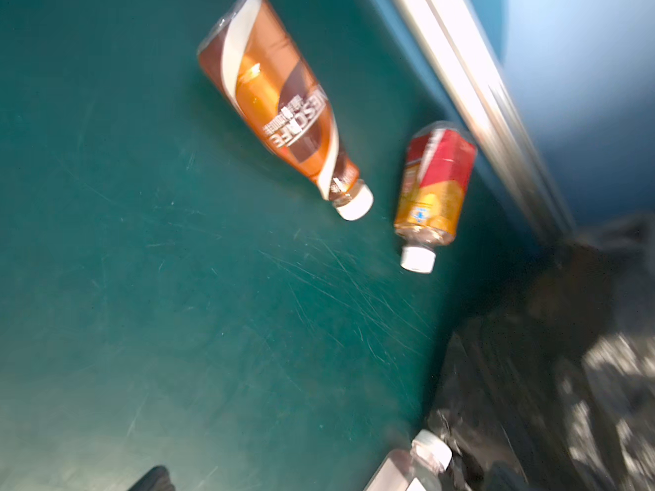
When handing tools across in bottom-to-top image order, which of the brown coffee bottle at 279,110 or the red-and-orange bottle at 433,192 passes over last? the brown coffee bottle
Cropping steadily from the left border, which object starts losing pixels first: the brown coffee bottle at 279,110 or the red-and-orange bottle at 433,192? the brown coffee bottle
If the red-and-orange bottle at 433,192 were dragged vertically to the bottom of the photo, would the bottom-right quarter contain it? yes
